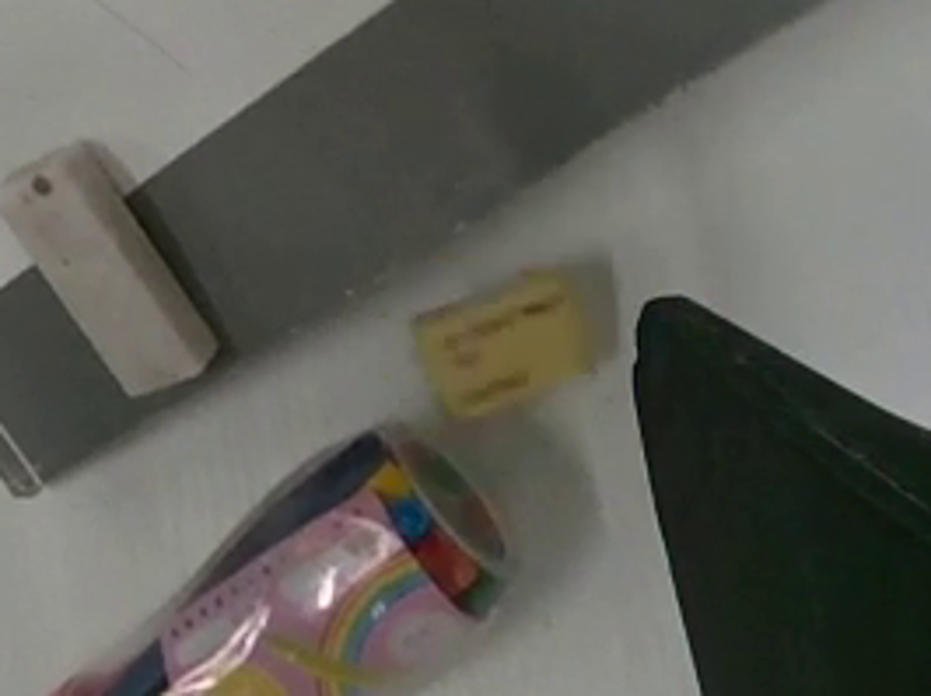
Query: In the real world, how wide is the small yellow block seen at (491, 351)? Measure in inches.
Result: ~0.9 in
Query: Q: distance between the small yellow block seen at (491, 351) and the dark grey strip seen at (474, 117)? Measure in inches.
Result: ~2.2 in
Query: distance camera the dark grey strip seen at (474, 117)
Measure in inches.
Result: ~10.6 in
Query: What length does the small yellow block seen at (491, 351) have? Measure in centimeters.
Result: ~3.6 cm
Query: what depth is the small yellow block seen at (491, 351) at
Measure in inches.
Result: ~11.5 in
